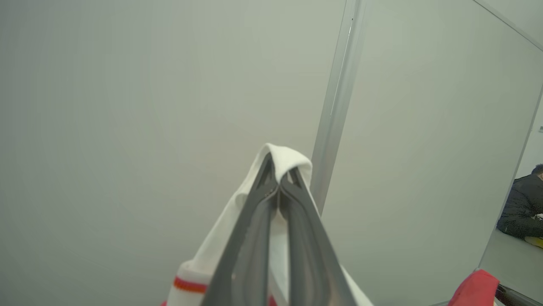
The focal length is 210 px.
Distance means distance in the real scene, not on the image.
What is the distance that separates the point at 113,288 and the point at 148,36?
0.518m

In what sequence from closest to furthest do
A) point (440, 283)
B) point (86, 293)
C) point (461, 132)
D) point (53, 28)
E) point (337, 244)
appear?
point (53, 28), point (86, 293), point (337, 244), point (461, 132), point (440, 283)

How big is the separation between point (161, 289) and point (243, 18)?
0.621m

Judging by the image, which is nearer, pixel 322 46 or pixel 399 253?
pixel 322 46

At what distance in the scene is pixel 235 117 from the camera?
45.2 centimetres

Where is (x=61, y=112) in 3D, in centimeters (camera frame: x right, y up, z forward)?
(-36.2, 5.8, 34.1)

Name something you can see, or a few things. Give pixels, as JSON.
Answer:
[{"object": "garment", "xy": [292, 157]}]

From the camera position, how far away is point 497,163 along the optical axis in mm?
820

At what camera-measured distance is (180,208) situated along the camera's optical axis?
0.442 metres

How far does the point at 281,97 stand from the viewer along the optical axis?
481 millimetres

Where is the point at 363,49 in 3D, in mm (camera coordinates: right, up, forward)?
(235, 244, 518)

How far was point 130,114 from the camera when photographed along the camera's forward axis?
382 mm

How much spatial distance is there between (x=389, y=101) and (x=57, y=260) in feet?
2.780

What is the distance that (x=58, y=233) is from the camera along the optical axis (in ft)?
1.205

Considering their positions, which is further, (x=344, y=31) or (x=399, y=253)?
(x=399, y=253)

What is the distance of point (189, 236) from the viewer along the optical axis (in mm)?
459

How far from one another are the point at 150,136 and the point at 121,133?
4.9 cm

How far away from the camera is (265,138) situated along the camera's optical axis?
0.484m
